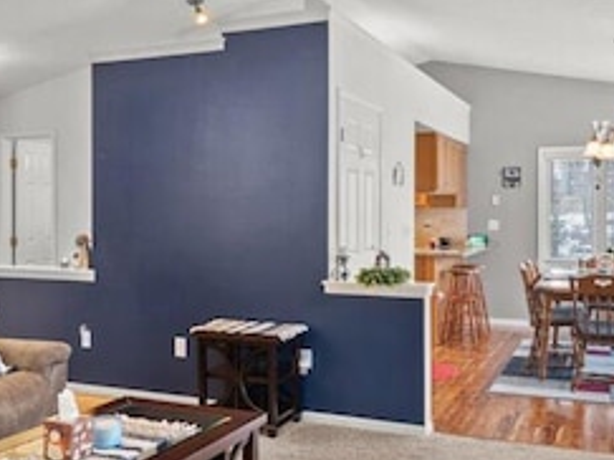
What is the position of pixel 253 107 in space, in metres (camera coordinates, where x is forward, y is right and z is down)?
(4.86, -0.34, -0.78)

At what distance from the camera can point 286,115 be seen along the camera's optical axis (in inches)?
187

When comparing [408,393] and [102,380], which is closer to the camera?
[408,393]

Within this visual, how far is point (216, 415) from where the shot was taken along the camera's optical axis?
119 inches

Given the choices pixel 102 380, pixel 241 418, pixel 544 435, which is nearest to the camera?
pixel 241 418

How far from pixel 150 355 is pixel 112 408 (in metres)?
2.05

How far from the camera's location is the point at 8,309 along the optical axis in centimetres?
566

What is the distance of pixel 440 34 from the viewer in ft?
21.7

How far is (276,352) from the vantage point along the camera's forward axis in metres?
4.36

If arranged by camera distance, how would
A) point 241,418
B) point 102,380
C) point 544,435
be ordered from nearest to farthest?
1. point 241,418
2. point 544,435
3. point 102,380

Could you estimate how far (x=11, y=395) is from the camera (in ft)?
11.8

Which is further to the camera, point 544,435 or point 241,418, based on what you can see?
point 544,435

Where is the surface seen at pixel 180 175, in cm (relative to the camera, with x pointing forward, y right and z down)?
(507, -84, -36)

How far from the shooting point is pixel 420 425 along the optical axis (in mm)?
4352

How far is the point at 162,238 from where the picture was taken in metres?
5.13

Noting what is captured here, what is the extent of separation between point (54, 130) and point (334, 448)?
13.4 ft

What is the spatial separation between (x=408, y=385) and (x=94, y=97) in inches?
117

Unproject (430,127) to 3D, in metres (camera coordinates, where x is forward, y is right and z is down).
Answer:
(6.99, 1.14, -0.94)

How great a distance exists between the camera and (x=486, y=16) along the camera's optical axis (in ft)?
18.5

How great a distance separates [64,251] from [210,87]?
254 cm

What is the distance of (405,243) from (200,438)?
4059 millimetres

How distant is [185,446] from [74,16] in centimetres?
329
